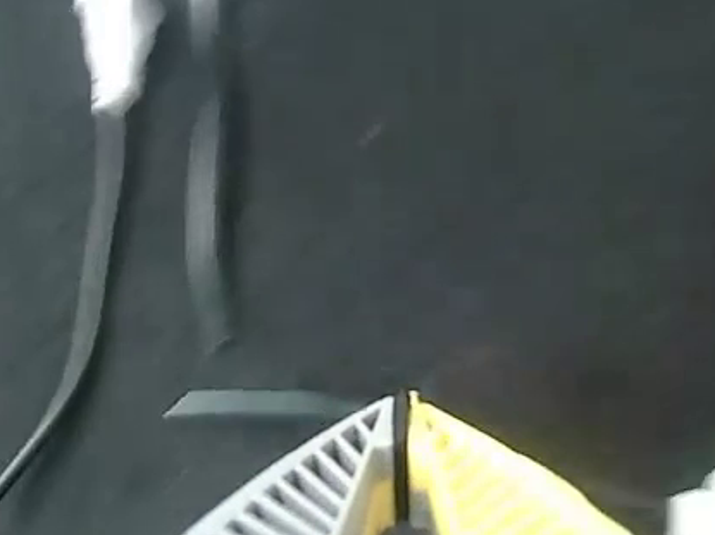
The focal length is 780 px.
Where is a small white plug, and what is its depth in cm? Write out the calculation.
Location: (116, 7)
Edge pixels: (83, 37), (159, 24)
Size in pixels = √((159 − 83)² + (37 − 24)²) = 77 px
Physical size ≈ 2.5 cm
Depth = focal length × physical size / size in pixels = 780 × 2.5 / 77 = 25.3 cm
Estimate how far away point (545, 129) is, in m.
0.23
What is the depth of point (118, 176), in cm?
24.4
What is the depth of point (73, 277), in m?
0.23
